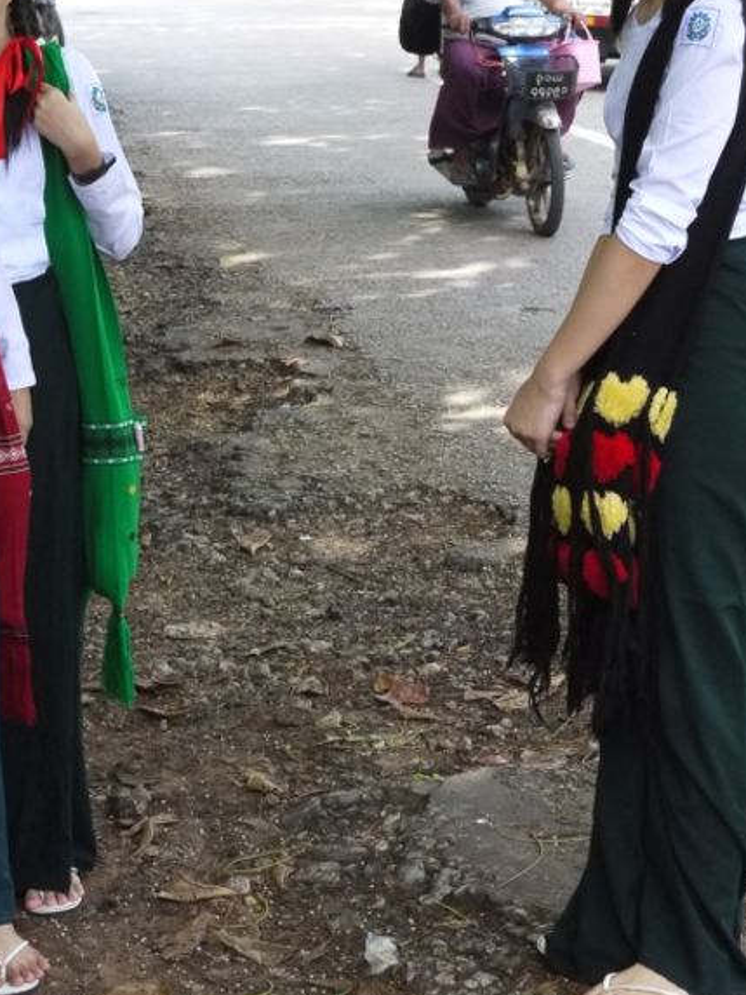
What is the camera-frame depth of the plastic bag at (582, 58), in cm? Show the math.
Edges: (572, 34), (590, 90)
Physical span across the view ≈ 26.7 cm
Span in the image = √((590 − 572)² + (90 − 34)²) = 59 px
Focal length ≈ 2690 px
Depth = focal length × physical span ÷ span in the image = 2690 × 26.7 ÷ 59 = 1217.3 cm
